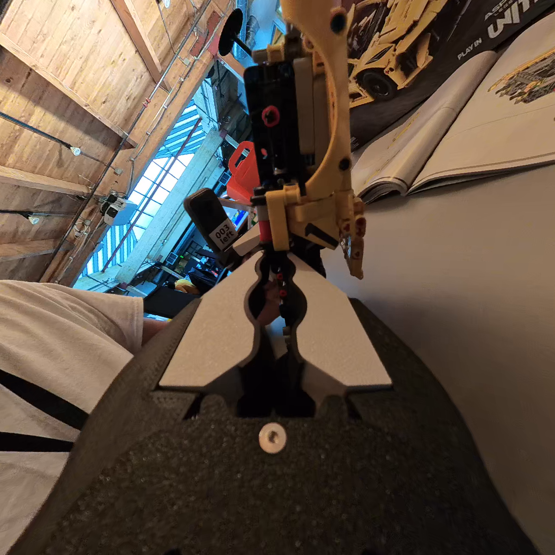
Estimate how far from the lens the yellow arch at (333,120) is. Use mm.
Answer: Around 103 mm.
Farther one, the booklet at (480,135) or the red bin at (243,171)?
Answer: The red bin is further away.
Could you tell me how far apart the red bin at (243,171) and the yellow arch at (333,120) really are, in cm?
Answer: I'd say 110 cm.
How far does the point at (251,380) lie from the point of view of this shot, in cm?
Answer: Looks like 7 cm.
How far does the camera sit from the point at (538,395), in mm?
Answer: The camera is 105 mm from the point at (538,395).
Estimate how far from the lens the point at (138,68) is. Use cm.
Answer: I'd estimate 384 cm.
